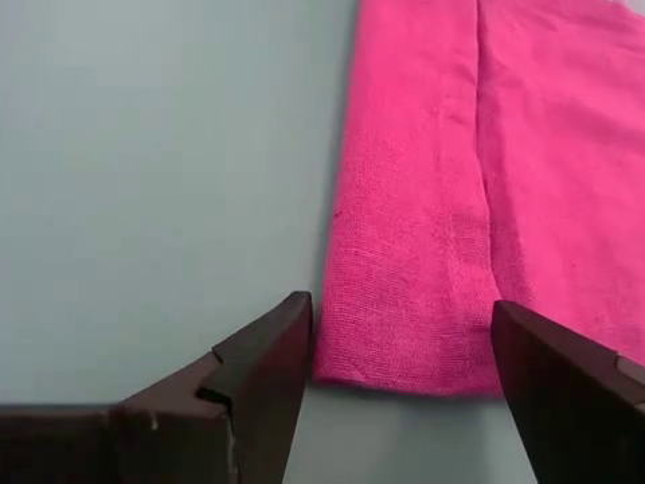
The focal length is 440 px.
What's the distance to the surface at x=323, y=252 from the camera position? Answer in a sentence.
From the lens, the surface at x=323, y=252 is about 0.121 m away.
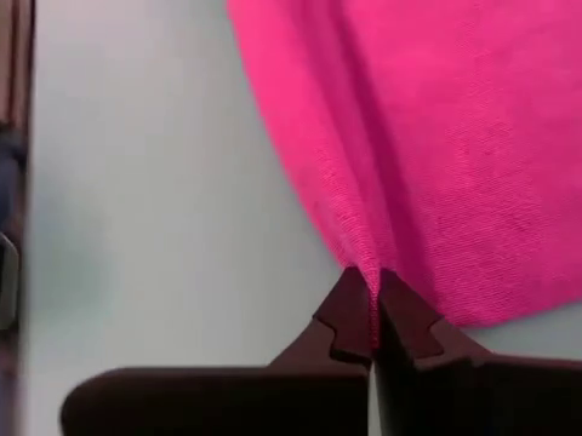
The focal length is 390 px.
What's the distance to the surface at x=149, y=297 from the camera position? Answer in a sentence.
From the lens, the surface at x=149, y=297 is about 0.156 m away.
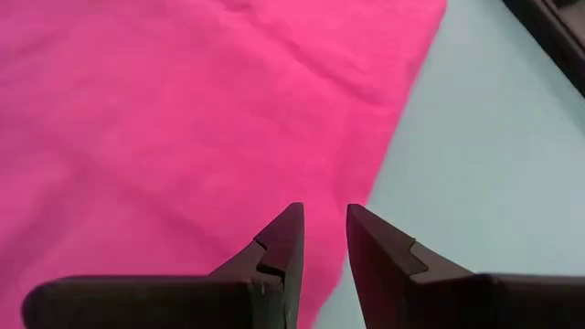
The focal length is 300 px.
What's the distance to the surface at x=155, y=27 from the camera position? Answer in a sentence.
From the lens, the surface at x=155, y=27 is about 0.162 m away.
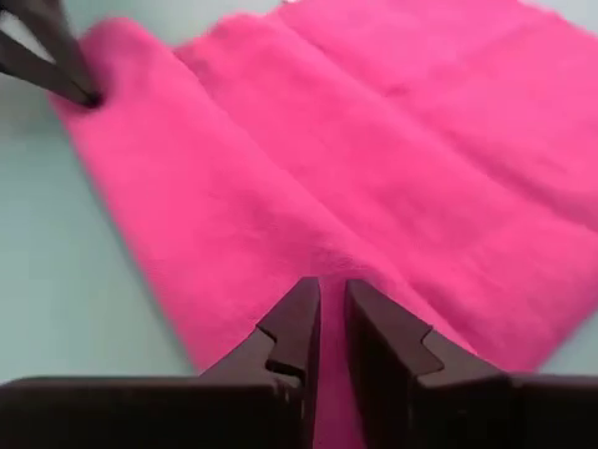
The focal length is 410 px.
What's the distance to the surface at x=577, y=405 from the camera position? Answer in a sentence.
From the lens, the surface at x=577, y=405 is about 0.034 m away.
